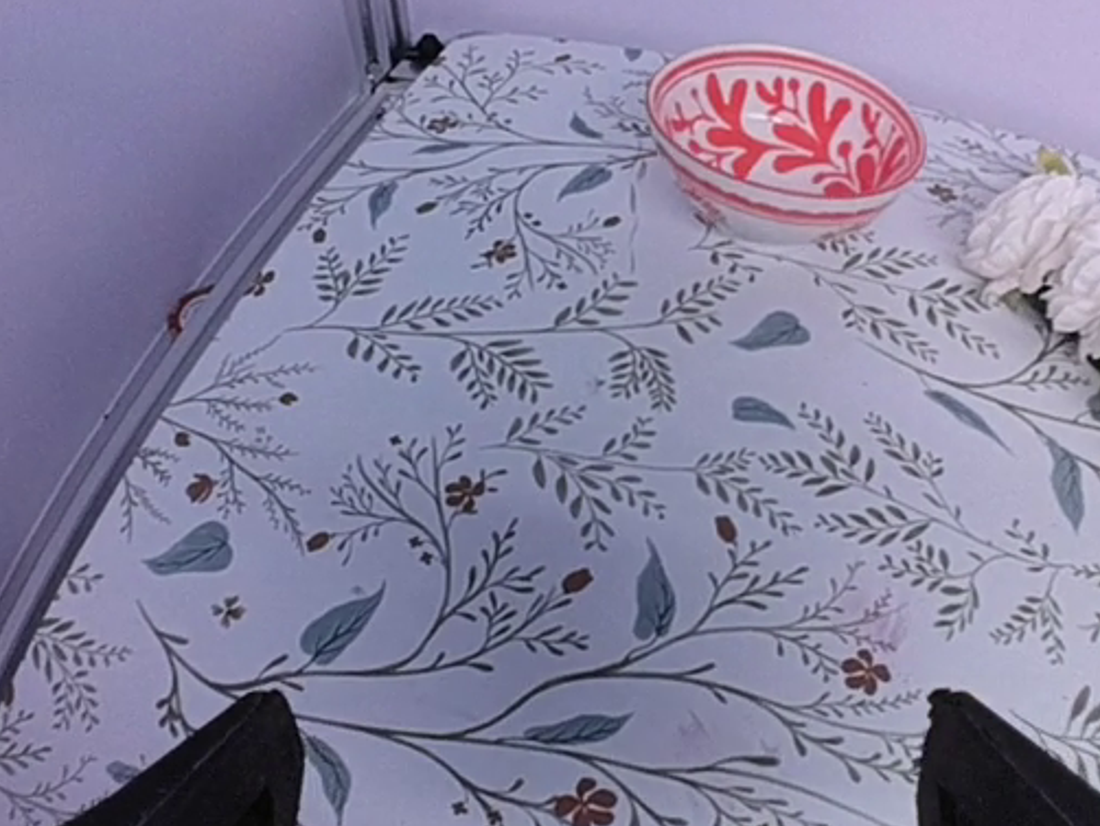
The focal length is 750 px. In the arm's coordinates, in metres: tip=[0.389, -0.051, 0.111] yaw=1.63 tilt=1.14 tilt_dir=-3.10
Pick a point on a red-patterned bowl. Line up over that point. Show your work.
Red-patterned bowl: pixel (789, 147)
Going straight down, the gripper lands at: (592, 815)
Gap right in the picture ~ 0.088 m
Gap up in the picture ~ 0.267 m
Picture right, in the arm's axes = (cos(yaw), sin(yaw)) = (cos(1.63), sin(1.63)) = (-0.059, 0.998)
Picture up, in the arm's axes = (-sin(yaw), cos(yaw)) = (-0.998, -0.059)
Move = gap right * picture right + gap up * picture up = 0.088 * (-0.059, 0.998) + 0.267 * (-0.998, -0.059) = (-0.272, 0.072) m
Goal = tip + move = (0.389, -0.051) + (-0.272, 0.072) = (0.117, 0.021) m
Length of the move = sqrt((-0.272)**2 + 0.072**2) = 0.281 m
Already lined up (within 0.02 m)? 0.281 >= 0.02, so no
